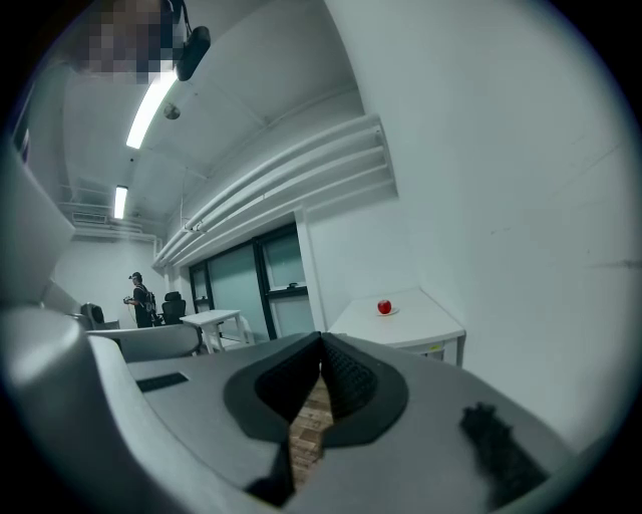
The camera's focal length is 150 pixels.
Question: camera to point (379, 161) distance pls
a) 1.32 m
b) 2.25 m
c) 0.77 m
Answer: a

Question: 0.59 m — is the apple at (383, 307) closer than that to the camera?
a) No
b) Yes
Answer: a

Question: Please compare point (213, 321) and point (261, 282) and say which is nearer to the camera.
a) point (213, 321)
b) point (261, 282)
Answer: a

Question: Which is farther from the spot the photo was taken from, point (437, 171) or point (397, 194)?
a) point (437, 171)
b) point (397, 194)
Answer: b

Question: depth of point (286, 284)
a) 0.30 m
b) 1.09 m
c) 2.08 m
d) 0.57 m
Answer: c

